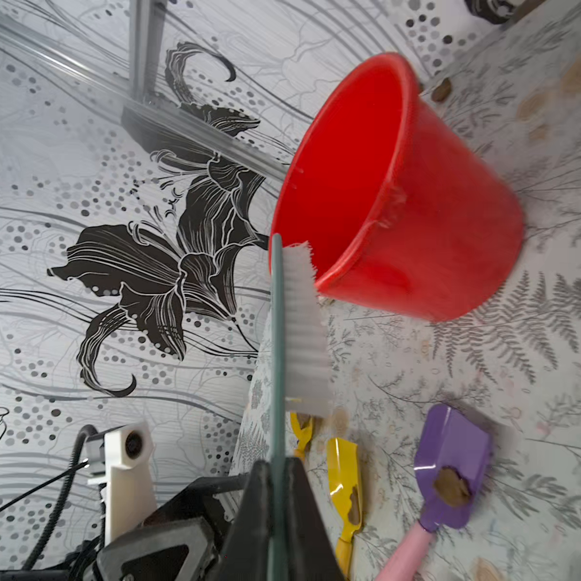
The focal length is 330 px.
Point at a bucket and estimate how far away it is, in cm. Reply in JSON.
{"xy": [405, 214], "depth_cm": 23.0}
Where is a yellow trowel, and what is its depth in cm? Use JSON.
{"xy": [341, 449], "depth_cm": 41.1}
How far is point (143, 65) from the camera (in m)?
0.643
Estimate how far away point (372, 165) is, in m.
0.378
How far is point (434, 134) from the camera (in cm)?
23.1
